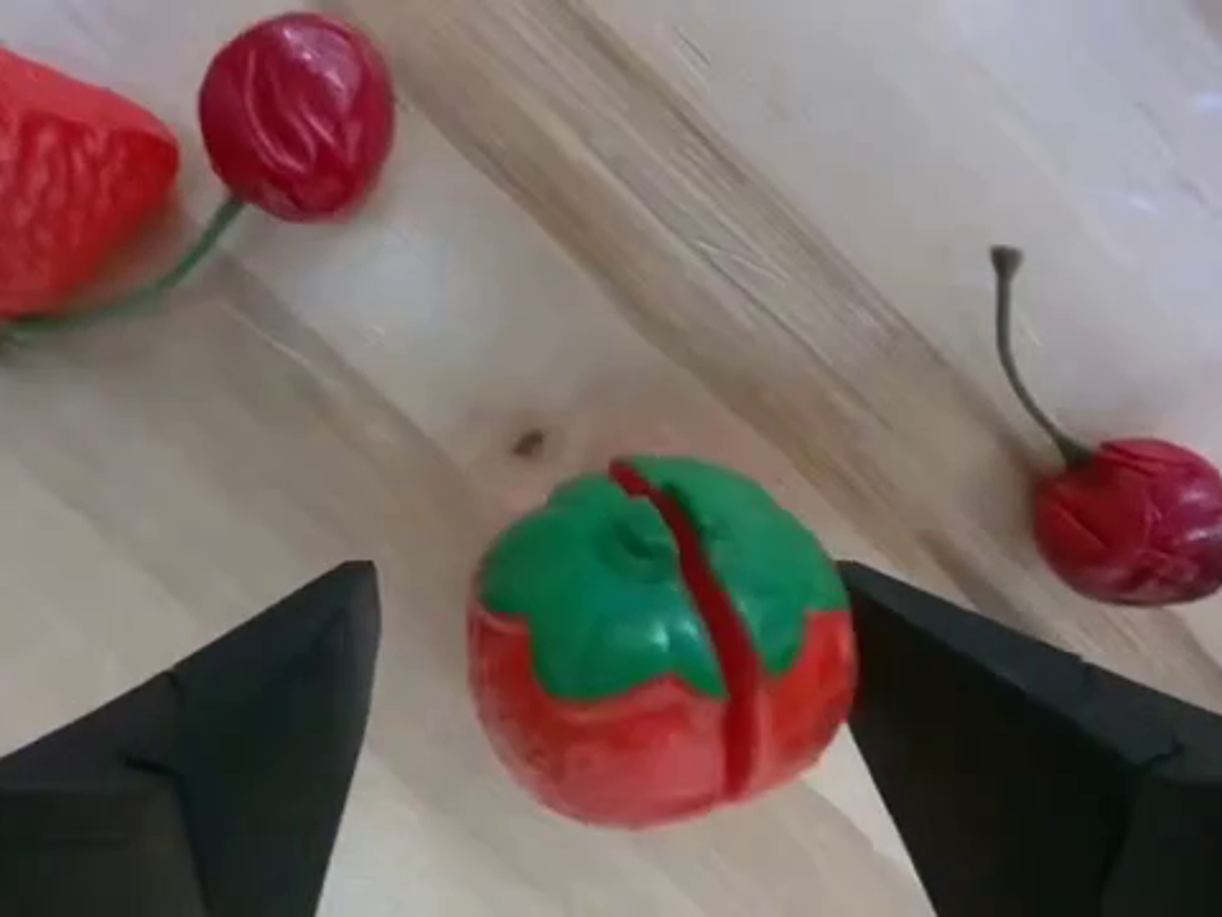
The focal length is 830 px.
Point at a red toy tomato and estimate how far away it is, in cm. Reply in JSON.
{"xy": [663, 663], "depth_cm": 7.9}
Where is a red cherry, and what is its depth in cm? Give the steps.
Position in the image: (296, 103)
Endpoints: (199, 117), (393, 117)
Apparent size = 393 − 199 = 194 px
Real size ≈ 2.1 cm
Distance from the camera = focal length × real size / apparent size = 830 × 2.1 / 194 = 9.0 cm
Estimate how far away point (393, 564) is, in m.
0.122
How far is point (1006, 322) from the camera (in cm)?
11.6
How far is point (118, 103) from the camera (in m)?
0.099
